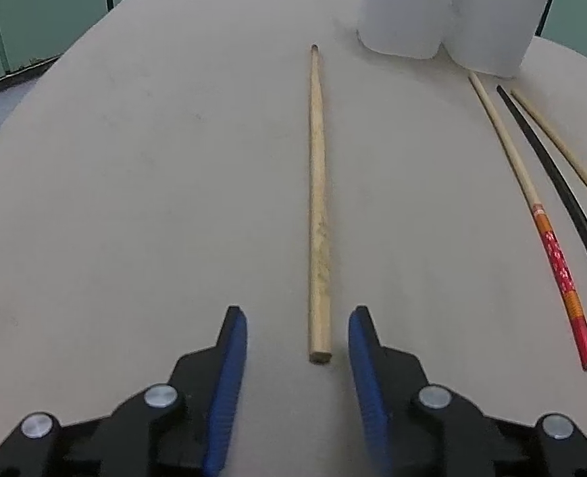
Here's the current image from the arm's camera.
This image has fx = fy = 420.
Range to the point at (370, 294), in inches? approx. 5.9 inches
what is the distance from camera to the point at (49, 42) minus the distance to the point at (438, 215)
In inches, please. approx. 39.6 inches
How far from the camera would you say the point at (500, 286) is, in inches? approx. 6.1 inches
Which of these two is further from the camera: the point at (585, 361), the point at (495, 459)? the point at (585, 361)
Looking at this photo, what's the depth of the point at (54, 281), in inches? approx. 5.6 inches
